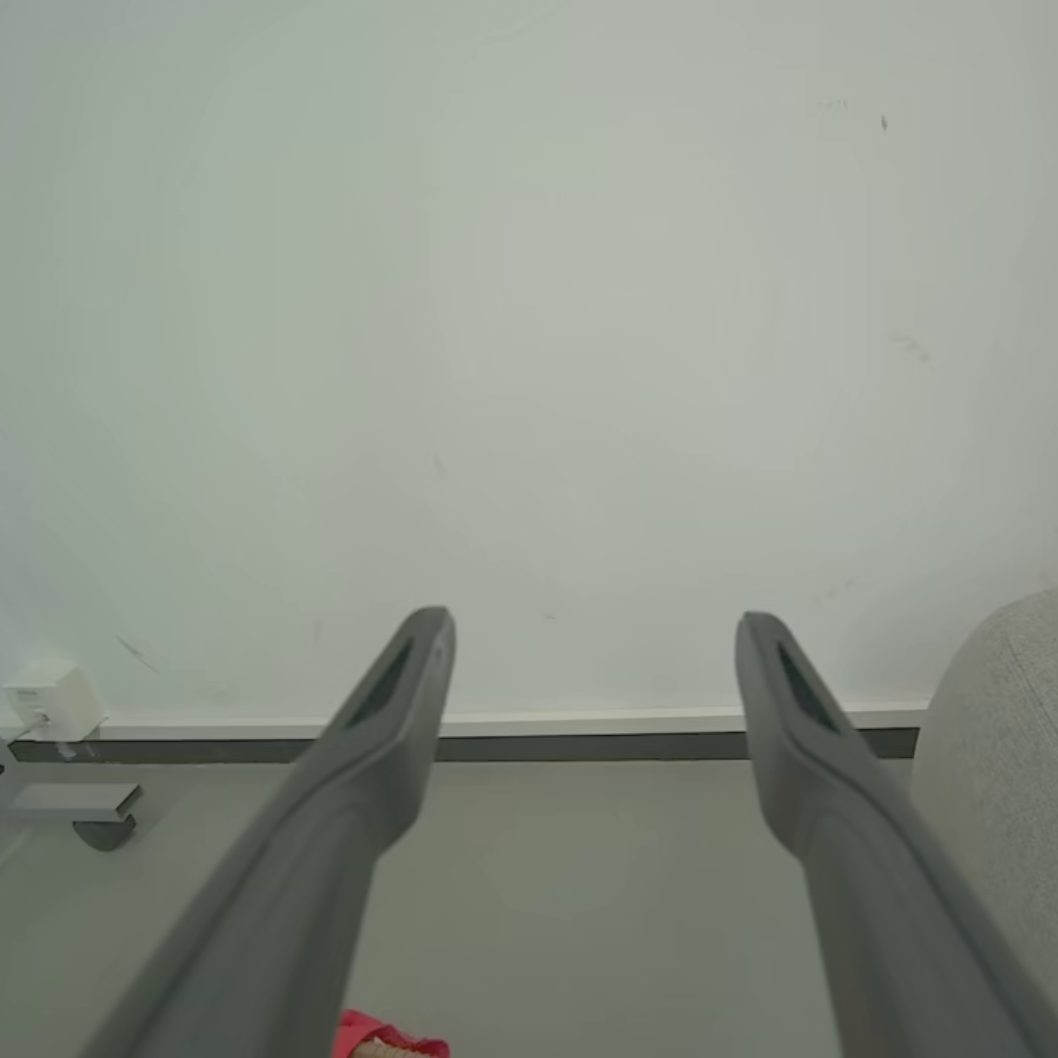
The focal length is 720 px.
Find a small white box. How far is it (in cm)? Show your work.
Location: (53, 700)
Edge pixels: (31, 663), (73, 740)
Span in pixels = sqrt((73 - 31)**2 + (740 - 663)**2) = 88 px
Real span ~ 11.3 cm
Depth = focal length * real span / span in pixels = 720 * 11.3 / 88 = 92.5 cm
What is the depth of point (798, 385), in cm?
60.2
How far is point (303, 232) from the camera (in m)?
0.613
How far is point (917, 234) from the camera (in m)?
0.533
